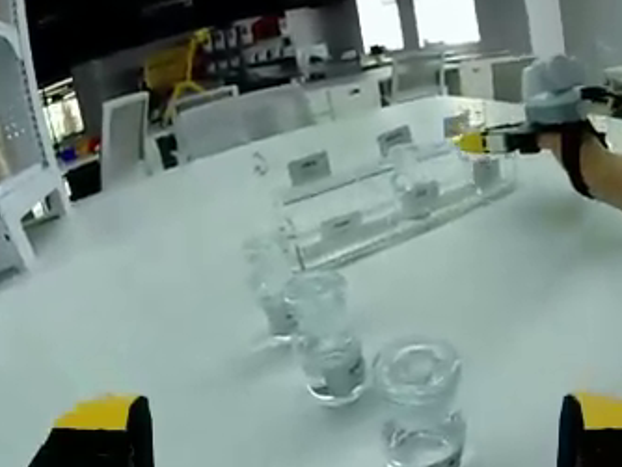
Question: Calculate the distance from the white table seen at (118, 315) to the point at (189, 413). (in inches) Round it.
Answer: That's roughly 8 in.

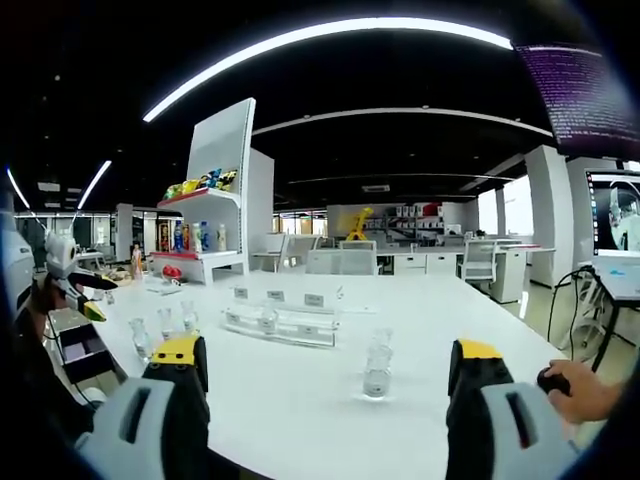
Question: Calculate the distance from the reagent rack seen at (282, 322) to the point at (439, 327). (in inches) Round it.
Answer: That's roughly 17 in.

